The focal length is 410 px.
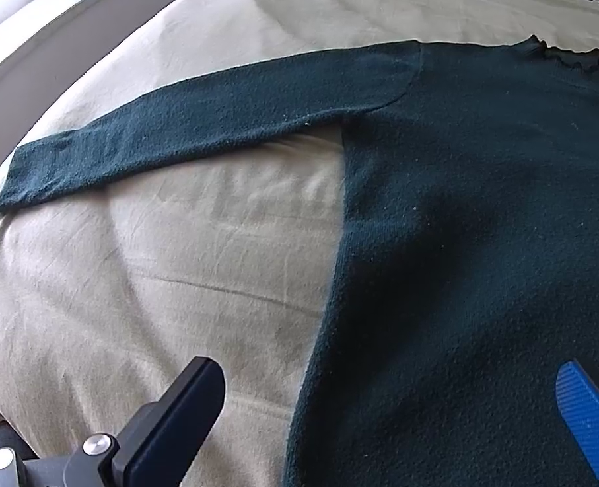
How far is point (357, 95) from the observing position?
1.108ft

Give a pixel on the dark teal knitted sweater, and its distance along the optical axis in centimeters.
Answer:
(520, 213), 24.7 centimeters

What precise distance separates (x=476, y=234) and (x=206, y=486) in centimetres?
21.5

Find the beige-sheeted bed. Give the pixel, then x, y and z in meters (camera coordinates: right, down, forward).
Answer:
(137, 284), at (-0.108, 0.026, 0.252)

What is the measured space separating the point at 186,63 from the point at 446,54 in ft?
0.966

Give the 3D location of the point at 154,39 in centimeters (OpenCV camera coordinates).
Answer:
(-22.2, -28.3, 50.7)

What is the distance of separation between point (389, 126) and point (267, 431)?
9.35 inches

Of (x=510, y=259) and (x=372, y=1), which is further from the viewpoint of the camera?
(x=372, y=1)

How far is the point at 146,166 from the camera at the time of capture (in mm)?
316

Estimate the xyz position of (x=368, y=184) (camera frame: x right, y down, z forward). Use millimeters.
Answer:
(47, -41, 274)

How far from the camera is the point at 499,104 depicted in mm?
324

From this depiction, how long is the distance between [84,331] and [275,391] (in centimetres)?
13.4

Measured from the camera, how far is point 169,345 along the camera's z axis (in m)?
0.223

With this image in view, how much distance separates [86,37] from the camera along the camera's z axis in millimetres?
1191

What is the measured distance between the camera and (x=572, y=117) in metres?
0.308

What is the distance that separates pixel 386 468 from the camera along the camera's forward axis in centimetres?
16.7

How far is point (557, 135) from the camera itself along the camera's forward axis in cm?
29.3

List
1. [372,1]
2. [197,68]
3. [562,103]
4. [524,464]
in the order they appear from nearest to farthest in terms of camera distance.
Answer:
1. [524,464]
2. [562,103]
3. [197,68]
4. [372,1]

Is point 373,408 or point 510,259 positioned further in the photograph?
point 510,259
